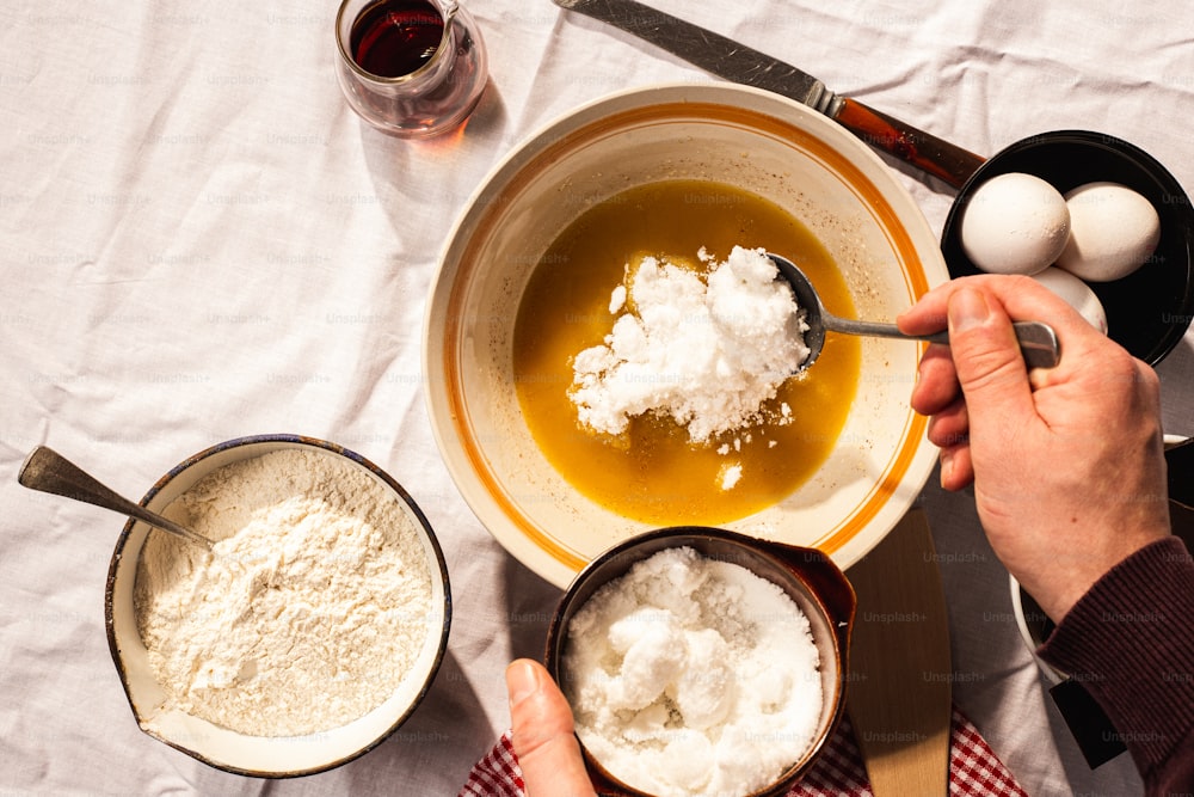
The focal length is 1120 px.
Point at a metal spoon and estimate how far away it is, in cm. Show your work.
Location: (824, 319)
Endpoints: (798, 302), (1060, 355)
Span in the image = sqrt((1060 - 798)^2 + (355 - 302)^2) = 267 px
True span ≈ 12.0 cm
Distance from the camera = focal length * true span / span in the image = 1120 * 12.0 / 267 = 50.3 cm
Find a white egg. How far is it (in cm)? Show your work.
Location: (1014, 225)
Endpoints: (961, 240), (1068, 209)
Span in the image = sqrt((1068 - 961)^2 + (240 - 209)^2) = 111 px
True span ≈ 4.9 cm
Distance from the camera = focal length * true span / span in the image = 1120 * 4.9 / 111 = 49.4 cm
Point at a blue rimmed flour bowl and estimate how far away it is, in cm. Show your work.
Location: (229, 740)
Endpoints: (119, 539), (401, 723)
Span in the image = sqrt((401 - 119)^2 + (723 - 539)^2) = 337 px
True span ≈ 15.0 cm
Distance from the camera = focal length * true span / span in the image = 1120 * 15.0 / 337 = 49.9 cm
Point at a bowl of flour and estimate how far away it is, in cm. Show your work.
Location: (277, 607)
Endpoints: (143, 729), (406, 492)
Span in the image = sqrt((406 - 143)^2 + (729 - 492)^2) = 354 px
True span ≈ 15.9 cm
Distance from the camera = focal length * true span / span in the image = 1120 * 15.9 / 354 = 50.3 cm
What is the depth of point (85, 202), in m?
0.568
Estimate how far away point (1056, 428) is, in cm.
43.9
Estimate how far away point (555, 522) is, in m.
0.523
